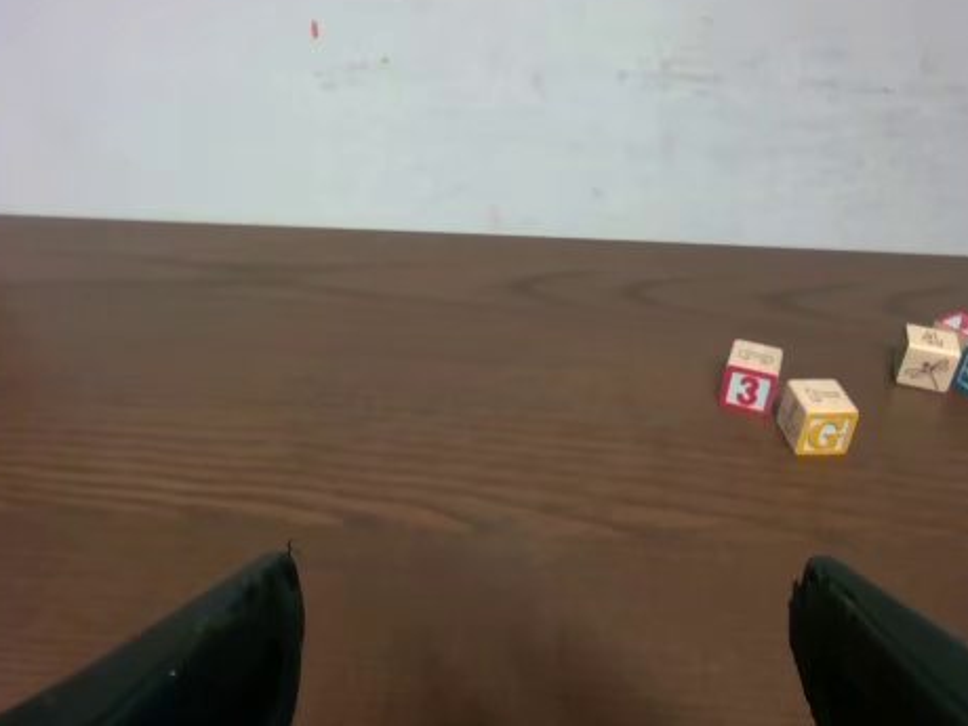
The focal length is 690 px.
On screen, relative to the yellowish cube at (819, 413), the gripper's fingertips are lower.
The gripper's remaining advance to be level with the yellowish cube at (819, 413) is 23.7 cm.
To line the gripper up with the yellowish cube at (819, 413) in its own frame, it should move 14.2 cm to the right and 11.7 cm down.
